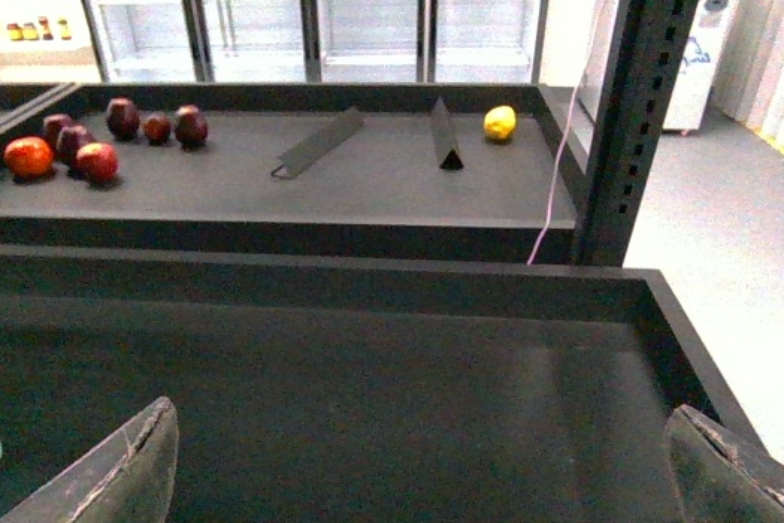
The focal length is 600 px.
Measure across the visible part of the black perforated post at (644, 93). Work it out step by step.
Real span ≈ 7.3 cm
Edges: (605, 82), (669, 101)
Span in the image = √((669 − 605)² + (101 − 82)²) = 67 px
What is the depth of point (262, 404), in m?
0.659
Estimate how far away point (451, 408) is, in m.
0.652
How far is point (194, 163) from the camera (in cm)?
122.5
